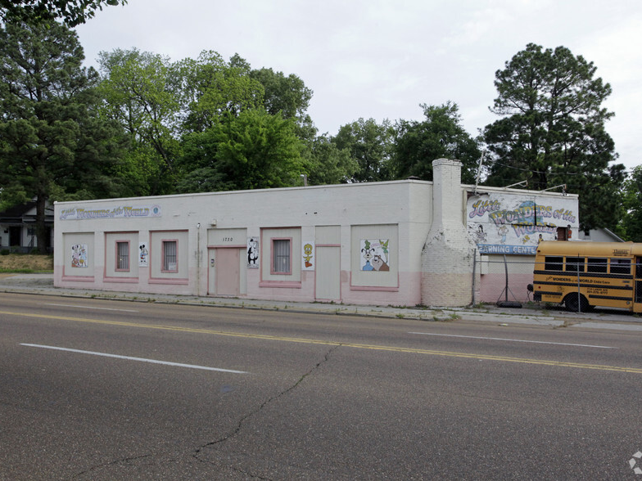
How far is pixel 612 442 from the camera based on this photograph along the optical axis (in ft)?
16.2

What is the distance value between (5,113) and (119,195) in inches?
401

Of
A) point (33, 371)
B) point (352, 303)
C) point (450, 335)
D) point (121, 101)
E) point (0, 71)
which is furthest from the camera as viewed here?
point (121, 101)

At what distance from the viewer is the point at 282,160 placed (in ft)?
110

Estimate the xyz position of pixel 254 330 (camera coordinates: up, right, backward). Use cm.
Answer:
(-215, -160, -1229)

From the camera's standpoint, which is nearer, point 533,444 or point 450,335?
point 533,444

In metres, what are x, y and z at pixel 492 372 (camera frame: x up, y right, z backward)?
(-2.00, 2.60, -7.79)

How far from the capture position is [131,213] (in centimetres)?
2465

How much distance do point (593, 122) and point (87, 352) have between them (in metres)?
41.1

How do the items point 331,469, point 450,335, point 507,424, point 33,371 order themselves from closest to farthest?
point 331,469, point 507,424, point 33,371, point 450,335

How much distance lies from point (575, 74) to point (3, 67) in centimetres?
4314

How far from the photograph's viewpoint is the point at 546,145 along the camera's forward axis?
3881cm

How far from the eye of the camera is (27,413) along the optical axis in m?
5.70

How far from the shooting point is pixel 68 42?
40821 mm

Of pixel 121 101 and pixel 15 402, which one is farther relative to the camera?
pixel 121 101

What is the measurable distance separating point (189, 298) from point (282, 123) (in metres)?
15.0

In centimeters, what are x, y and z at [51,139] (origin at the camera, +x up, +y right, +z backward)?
(766, -2043, -3866)

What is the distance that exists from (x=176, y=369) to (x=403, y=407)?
3640 mm

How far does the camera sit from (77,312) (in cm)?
1542

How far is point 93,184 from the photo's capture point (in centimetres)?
4130

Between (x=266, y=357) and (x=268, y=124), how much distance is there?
25128mm

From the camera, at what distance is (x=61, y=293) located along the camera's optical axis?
23336 millimetres

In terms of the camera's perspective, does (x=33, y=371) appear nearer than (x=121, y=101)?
Yes
